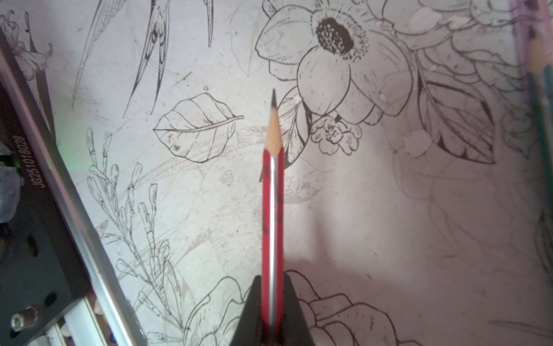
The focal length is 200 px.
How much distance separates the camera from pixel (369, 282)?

98 millimetres

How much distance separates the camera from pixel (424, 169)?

97 millimetres

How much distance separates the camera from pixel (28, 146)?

144 millimetres

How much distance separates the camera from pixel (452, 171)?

95 millimetres

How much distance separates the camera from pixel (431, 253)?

94 millimetres

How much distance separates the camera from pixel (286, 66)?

113 millimetres

